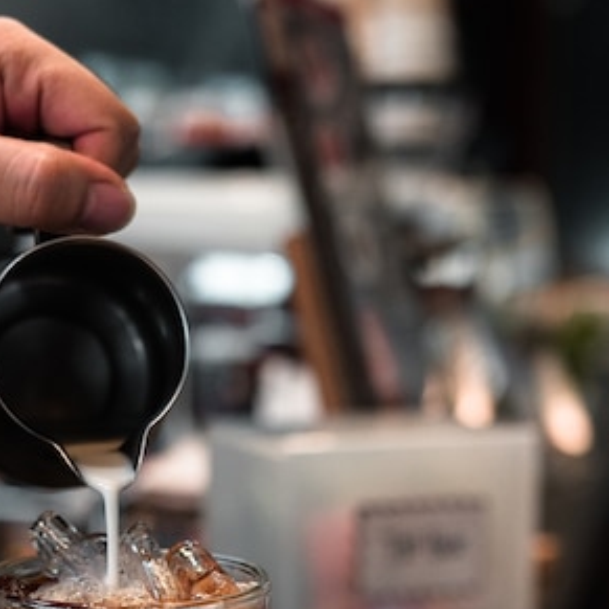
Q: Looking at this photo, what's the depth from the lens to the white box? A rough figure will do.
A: roughly 1149 mm
